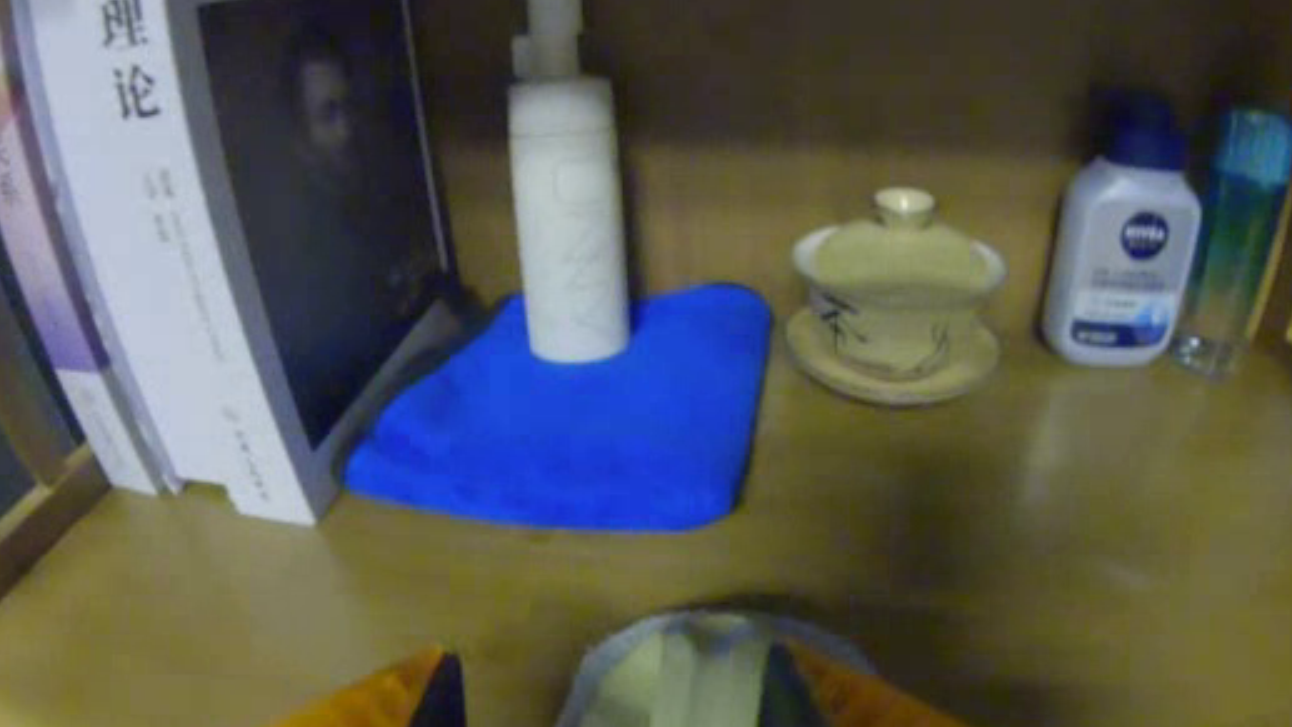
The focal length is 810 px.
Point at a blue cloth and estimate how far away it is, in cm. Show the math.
Pixel: (538, 443)
Endpoints: (388, 407), (755, 407)
Apparent size = 755 − 388 = 367 px
Real size ≈ 12.4 cm
Distance from the camera = focal length × real size ÷ apparent size = 810 × 12.4 ÷ 367 = 27.4 cm
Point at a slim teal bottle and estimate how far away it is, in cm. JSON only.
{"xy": [1260, 143], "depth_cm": 23.8}
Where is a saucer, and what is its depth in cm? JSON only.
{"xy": [960, 375], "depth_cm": 28.1}
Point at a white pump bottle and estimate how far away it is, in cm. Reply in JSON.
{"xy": [561, 106], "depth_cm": 28.9}
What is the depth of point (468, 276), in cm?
37.5
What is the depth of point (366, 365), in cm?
29.5
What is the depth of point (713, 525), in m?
0.238
